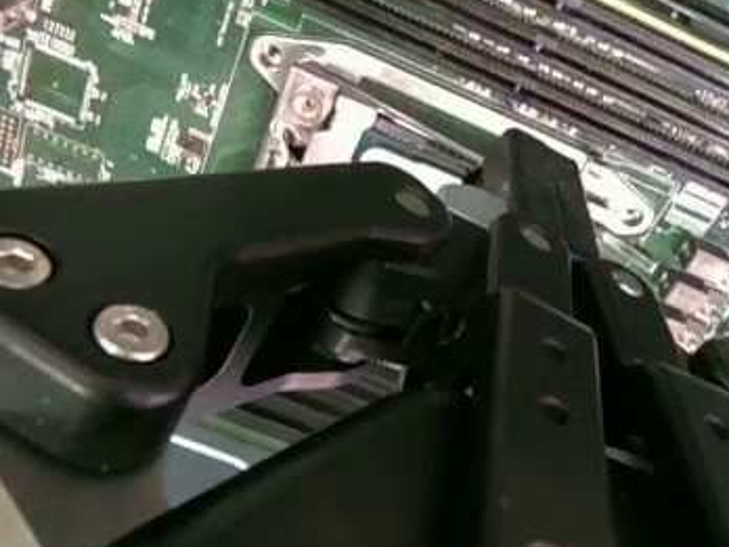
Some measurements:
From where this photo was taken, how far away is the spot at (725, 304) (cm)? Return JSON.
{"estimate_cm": 20.9}
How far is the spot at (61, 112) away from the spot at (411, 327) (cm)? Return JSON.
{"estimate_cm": 13.5}
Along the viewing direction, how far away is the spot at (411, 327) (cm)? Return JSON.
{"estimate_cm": 11.4}
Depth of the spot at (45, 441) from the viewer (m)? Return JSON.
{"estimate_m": 0.076}
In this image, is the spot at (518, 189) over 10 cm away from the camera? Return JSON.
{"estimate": true}
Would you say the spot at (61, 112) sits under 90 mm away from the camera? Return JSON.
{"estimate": false}
